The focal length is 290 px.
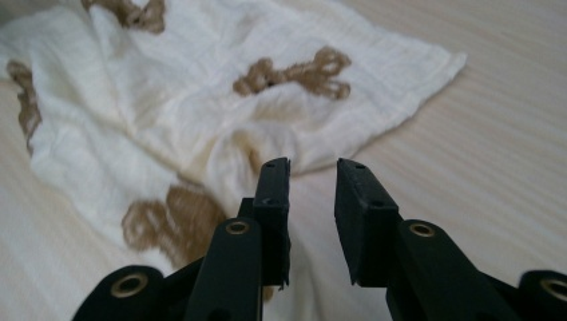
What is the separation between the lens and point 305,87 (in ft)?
0.634

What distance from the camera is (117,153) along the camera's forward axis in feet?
0.539

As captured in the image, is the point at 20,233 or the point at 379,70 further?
the point at 379,70

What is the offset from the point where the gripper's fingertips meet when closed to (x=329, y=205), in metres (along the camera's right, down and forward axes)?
(0.016, 0.018, 0.044)

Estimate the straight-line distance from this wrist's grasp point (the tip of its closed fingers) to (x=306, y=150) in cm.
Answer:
6.1

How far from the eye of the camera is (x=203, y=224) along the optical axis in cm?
13.7

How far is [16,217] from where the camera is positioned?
152 millimetres

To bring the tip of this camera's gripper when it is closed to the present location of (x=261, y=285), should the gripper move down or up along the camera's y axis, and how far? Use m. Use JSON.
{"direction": "down", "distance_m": 0.018}

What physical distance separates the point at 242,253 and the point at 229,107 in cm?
13.6

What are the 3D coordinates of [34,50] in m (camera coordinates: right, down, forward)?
(-0.179, -0.079, 0.207)

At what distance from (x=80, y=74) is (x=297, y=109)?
15.3 cm

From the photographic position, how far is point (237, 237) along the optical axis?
0.066 m

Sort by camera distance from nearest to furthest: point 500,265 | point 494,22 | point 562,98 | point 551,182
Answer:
point 500,265
point 551,182
point 562,98
point 494,22

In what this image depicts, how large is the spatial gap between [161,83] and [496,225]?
21.6cm

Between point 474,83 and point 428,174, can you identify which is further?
point 474,83

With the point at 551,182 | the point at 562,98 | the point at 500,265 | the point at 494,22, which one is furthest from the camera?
the point at 494,22

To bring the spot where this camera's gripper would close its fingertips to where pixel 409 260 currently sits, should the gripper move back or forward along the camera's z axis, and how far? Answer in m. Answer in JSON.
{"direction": "back", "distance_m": 0.052}

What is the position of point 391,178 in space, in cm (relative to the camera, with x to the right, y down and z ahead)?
(6.1, 1.0, 16.4)

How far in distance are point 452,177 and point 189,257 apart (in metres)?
0.146

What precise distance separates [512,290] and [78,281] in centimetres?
16.6

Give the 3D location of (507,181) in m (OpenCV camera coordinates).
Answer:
(0.127, 0.012, 0.163)

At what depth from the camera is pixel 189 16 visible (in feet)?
0.758

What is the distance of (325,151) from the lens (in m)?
0.171

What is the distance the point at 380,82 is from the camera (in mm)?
200

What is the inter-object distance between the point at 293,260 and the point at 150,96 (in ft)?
0.446

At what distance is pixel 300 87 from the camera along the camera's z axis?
190mm
